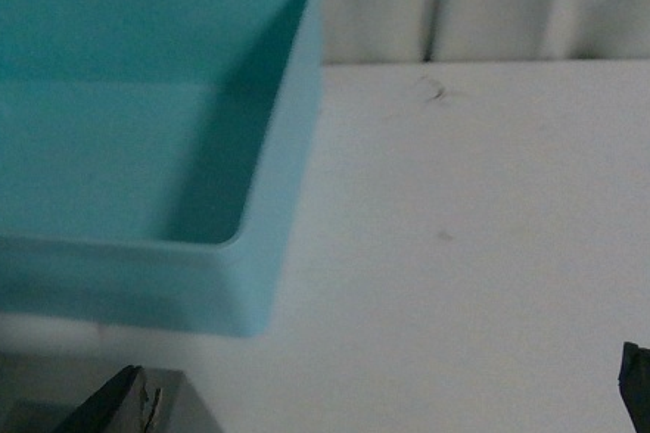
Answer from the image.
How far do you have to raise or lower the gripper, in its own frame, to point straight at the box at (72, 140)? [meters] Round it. down: 0.09 m
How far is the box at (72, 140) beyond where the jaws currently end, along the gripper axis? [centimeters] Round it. 37 cm
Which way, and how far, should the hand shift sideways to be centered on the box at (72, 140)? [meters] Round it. left: 0.20 m
